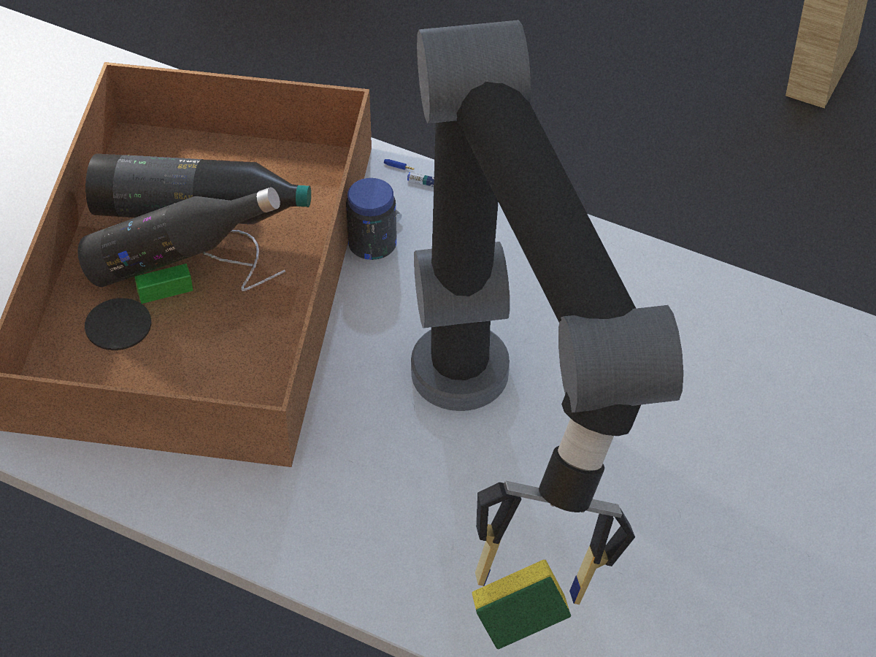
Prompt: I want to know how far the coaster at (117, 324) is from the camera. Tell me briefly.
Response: Approximately 2.51 m.

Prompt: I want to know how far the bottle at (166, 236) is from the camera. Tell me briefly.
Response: Approximately 2.44 m.

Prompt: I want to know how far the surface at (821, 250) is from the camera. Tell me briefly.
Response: Approximately 3.43 m.

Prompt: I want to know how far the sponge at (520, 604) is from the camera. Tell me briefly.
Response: Approximately 1.97 m.

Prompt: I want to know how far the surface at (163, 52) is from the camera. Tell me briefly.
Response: Approximately 3.79 m.

